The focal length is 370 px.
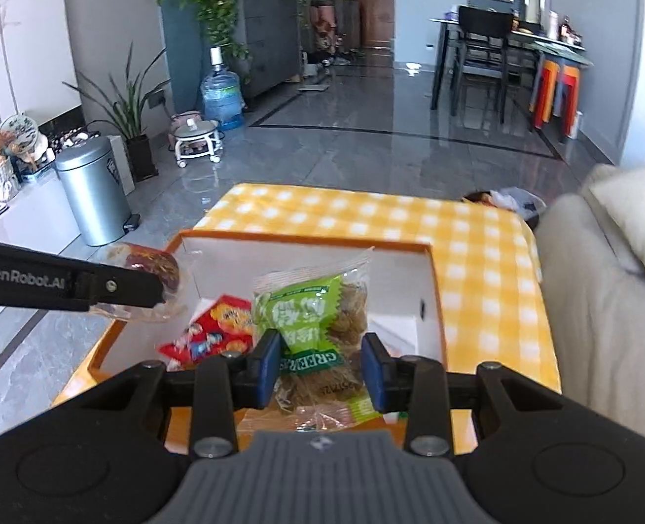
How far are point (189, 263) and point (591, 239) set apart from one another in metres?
0.736

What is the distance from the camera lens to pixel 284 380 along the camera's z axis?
5.44 inches

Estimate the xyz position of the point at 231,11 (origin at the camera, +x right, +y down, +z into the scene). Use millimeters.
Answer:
(-650, -1778, 2142)

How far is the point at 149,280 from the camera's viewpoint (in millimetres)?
159

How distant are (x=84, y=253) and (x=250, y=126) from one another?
1495 millimetres

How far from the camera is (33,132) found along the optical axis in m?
1.177

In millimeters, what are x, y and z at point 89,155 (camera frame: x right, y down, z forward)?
(-858, -387, 1128)

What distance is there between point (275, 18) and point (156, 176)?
1.916 meters

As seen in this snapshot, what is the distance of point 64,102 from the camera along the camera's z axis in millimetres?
1366

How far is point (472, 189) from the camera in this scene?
5.322 ft

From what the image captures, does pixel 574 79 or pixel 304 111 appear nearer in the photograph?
pixel 574 79

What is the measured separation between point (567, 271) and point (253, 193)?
2.154ft

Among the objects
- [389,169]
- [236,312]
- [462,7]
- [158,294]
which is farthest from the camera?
[462,7]

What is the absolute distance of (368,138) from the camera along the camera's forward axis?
211.7 cm

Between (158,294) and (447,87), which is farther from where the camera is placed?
(447,87)

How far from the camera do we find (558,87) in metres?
1.930

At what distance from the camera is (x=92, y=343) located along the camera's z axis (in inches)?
36.68

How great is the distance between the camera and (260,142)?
2124 millimetres

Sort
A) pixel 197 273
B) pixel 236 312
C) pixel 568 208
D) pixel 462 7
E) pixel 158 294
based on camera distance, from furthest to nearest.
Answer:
pixel 462 7, pixel 568 208, pixel 197 273, pixel 236 312, pixel 158 294

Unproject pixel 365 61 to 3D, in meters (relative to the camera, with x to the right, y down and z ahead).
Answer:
(0.577, -2.710, 4.472)

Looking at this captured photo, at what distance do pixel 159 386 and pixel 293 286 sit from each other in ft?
0.262

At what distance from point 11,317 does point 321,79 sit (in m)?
3.599
